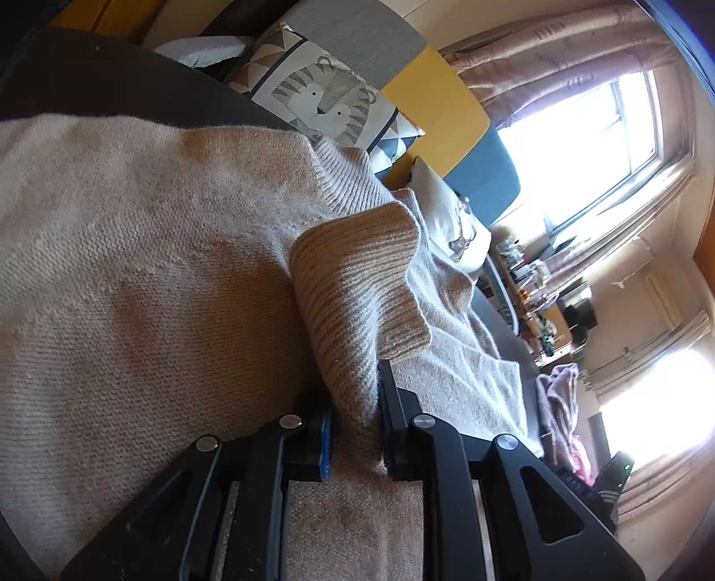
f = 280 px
Which is the closer of the two, the spot at pixel <161, 328> or the spot at pixel <246, 308>? the spot at pixel <161, 328>
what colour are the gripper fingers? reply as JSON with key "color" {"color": "black"}
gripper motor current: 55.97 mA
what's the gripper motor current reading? 55.97 mA
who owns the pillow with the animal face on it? Can't tell who owns it from the photo.
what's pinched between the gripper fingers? a fold of the knitted garment
distance from the beige knitted sweater at <157, 268> to the spot at pixel <188, 438>? about 6.3 cm
